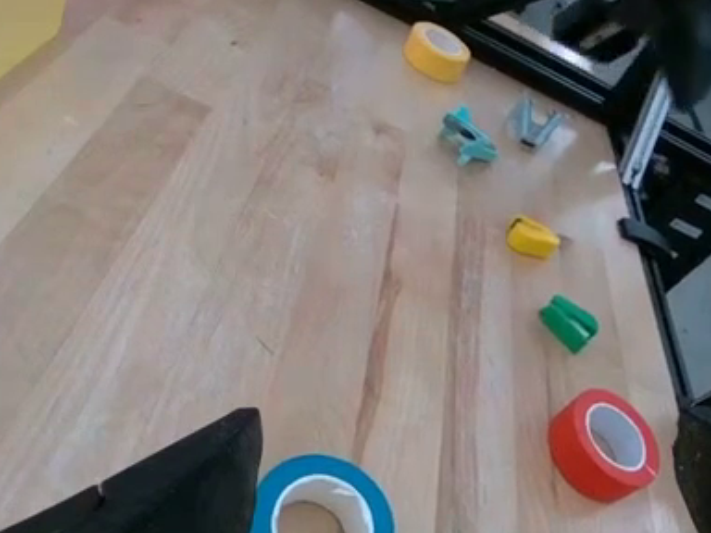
Prompt: If this photo were turned upside down, which would then appear lower in it: the yellow tape roll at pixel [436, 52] or the blue clip?
Response: The yellow tape roll

Prompt: Which half of the photo would a careless crop have to discard to lose the blue clip, right or left?
Response: Right

Prompt: If you convert top-origin pixel y to y-up coordinates using y' = height - y, which has the larger y', the yellow tape roll or the blue clip?
Response: The yellow tape roll

Prompt: Of right or left, which half of the picture lacks the blue clip?
Response: Left

